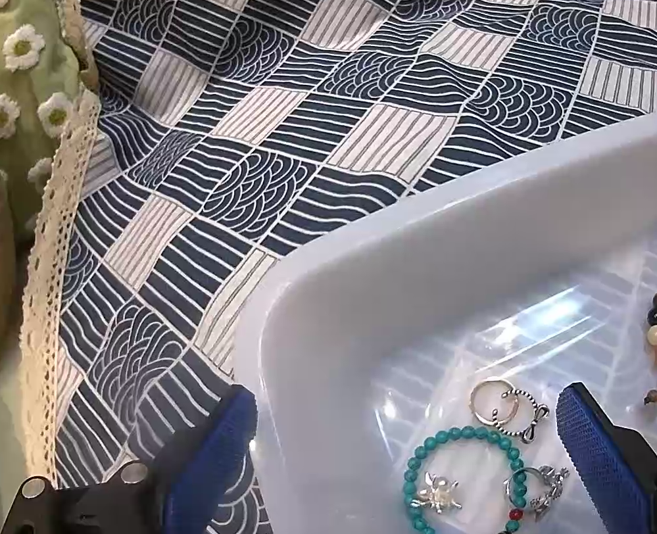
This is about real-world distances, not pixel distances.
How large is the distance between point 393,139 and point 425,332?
5.88 inches

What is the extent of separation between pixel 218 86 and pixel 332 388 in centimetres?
37.0

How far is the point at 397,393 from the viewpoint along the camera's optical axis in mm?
181

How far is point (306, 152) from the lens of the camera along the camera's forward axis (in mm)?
295

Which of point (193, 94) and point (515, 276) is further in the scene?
point (193, 94)

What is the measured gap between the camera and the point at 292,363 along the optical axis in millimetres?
145

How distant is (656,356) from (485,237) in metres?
0.106

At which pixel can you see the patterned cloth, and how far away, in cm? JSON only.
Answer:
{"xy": [337, 39], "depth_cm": 38.4}

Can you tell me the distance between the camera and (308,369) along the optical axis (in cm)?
15.0

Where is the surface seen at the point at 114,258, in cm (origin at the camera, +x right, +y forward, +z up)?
(-18.2, 30.7, 0.8)

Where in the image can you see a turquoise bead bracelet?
(463,494)

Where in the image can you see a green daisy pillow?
[2,39]

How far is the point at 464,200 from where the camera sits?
5.60 inches

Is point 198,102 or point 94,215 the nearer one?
point 94,215

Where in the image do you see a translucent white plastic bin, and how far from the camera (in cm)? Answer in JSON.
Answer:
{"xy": [469, 197], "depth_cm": 14.2}

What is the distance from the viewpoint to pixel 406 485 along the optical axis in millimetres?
156

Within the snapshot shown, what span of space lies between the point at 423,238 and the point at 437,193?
1.8cm

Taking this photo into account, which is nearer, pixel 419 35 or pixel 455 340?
pixel 455 340

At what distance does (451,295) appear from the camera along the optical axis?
0.564ft

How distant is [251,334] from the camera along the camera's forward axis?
14.2cm

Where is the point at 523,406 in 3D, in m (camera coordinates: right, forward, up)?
(0.086, 0.158, -0.063)
